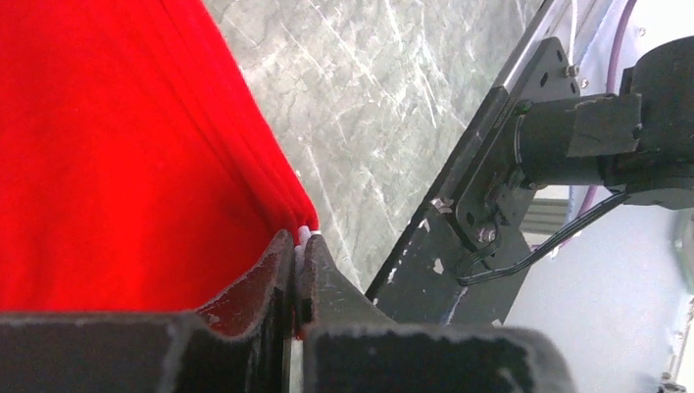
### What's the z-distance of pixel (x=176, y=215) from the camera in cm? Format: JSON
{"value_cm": 17.3}

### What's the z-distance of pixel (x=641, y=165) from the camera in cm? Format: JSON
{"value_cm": 24.7}

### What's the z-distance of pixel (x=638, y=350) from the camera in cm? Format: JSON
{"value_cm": 52.9}

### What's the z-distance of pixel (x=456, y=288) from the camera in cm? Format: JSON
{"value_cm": 29.6}

